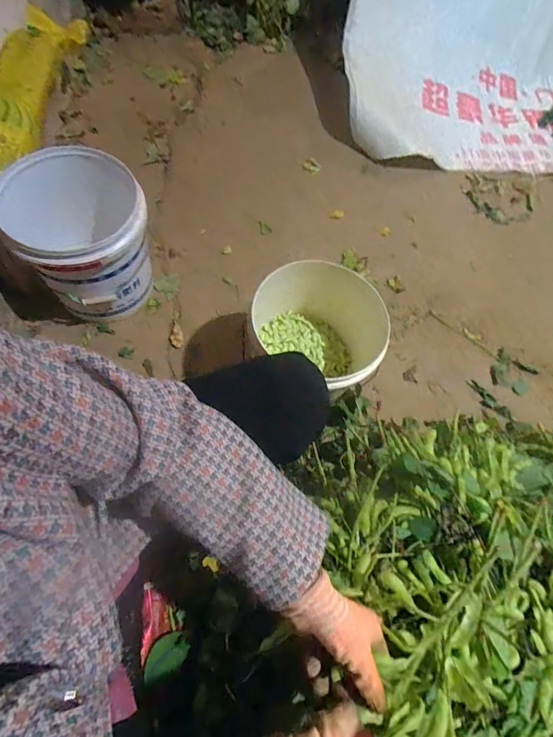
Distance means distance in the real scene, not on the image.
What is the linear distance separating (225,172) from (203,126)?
0.541 feet

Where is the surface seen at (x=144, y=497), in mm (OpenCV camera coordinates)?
(-118, 115, 326)

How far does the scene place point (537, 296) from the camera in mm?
1024

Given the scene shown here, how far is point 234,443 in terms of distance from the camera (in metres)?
0.36

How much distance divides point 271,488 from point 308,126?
1.08 meters

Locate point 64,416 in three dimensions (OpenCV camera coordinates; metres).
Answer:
(-0.135, 0.031, 0.232)

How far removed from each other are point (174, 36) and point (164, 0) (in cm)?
10.3

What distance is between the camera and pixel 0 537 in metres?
0.20

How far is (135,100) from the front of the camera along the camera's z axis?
3.862 feet

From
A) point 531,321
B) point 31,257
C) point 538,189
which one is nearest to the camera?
point 31,257

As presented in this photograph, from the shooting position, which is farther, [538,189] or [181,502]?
[538,189]

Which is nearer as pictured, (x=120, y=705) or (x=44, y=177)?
(x=120, y=705)

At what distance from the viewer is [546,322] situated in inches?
39.30

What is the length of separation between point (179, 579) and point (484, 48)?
178.9 centimetres

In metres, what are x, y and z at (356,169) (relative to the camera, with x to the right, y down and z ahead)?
(0.223, -0.563, 1.103)

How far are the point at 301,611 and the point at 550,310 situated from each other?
40.60 inches

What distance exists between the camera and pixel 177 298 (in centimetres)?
90.3

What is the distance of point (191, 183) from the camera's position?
1.07m

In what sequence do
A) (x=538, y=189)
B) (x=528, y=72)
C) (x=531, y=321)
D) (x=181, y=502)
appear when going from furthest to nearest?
1. (x=528, y=72)
2. (x=538, y=189)
3. (x=531, y=321)
4. (x=181, y=502)

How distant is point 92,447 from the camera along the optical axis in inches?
10.31

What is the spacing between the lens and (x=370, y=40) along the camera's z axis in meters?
1.19

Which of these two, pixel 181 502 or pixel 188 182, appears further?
pixel 188 182

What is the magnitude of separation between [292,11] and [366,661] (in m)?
1.77
